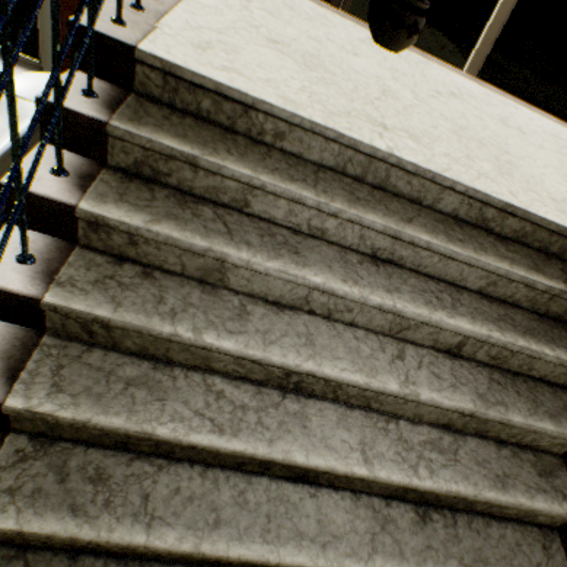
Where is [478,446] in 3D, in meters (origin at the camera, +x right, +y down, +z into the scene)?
(0.86, 0.72, 1.89)

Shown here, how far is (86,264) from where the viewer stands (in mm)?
1788

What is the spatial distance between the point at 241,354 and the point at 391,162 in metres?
1.10

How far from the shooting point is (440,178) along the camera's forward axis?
83.9 inches

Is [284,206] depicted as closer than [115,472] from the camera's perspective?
No

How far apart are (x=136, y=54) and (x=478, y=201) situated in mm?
1555

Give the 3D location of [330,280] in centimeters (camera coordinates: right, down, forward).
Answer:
(19, -1, 187)

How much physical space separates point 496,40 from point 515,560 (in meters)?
4.09

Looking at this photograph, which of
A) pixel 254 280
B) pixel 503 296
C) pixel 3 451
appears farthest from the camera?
pixel 503 296

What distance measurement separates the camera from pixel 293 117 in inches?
80.6

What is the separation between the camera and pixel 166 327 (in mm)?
1670

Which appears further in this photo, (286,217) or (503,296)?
(503,296)

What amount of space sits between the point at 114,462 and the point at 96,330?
458mm

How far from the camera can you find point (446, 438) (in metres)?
1.88

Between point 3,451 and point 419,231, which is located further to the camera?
point 419,231

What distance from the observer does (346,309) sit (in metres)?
1.94

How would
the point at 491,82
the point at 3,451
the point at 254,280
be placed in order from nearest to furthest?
the point at 3,451 < the point at 254,280 < the point at 491,82

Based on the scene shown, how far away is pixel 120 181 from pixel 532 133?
2.96m

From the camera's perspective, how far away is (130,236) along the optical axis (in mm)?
1811

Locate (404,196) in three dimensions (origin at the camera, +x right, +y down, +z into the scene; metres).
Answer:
(0.58, -0.41, 2.23)

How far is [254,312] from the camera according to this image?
1.86 m

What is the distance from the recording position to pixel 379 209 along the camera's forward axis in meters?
2.07

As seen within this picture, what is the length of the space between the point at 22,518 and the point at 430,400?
1428 mm
